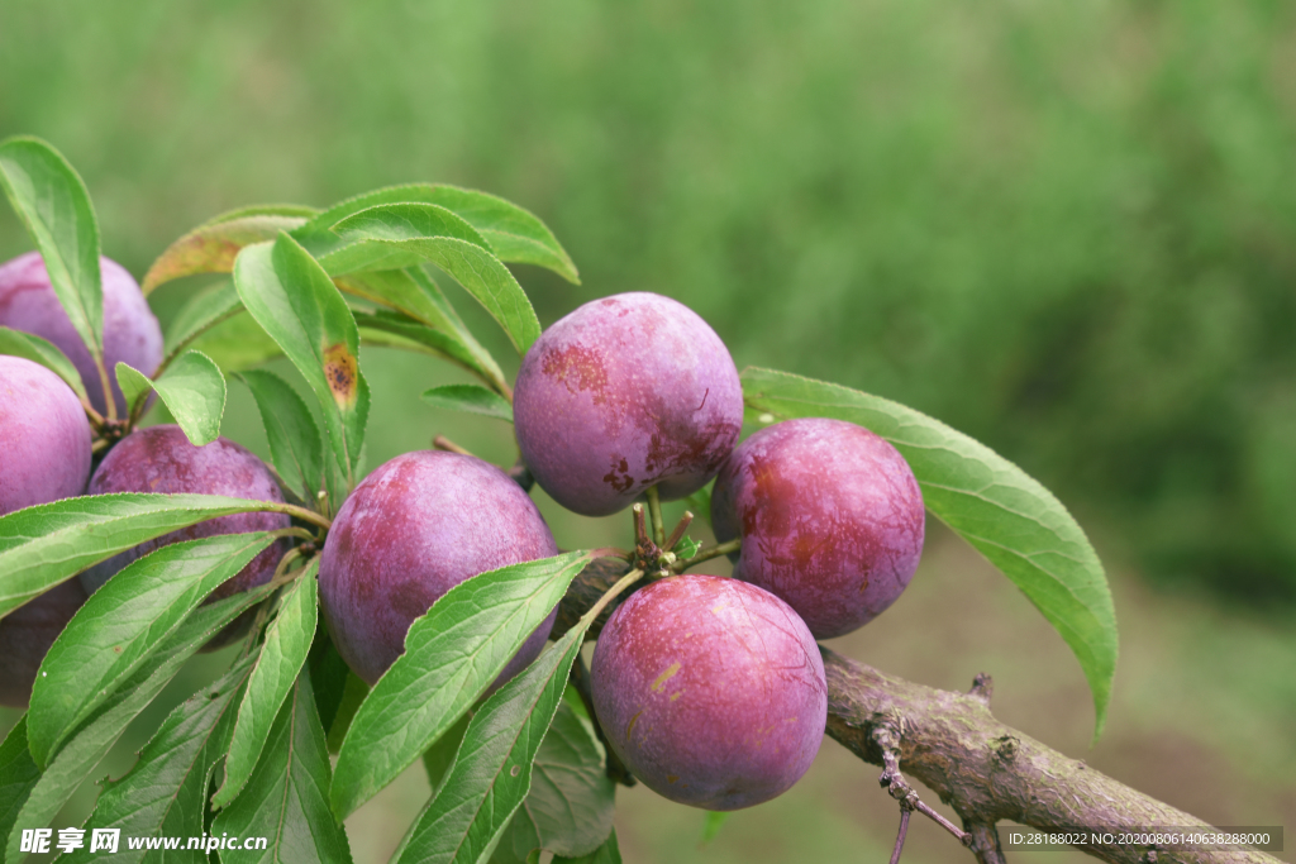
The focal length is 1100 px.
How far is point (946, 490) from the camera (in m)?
0.24
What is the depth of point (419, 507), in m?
0.20
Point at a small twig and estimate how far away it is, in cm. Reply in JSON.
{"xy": [903, 786], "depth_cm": 19.0}
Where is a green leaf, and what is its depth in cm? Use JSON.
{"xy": [978, 510], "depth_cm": 23.5}
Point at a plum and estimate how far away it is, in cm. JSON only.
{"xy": [423, 552], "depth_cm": 19.4}
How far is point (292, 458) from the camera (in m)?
0.23
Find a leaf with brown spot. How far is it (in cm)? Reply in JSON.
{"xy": [310, 335], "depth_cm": 22.0}
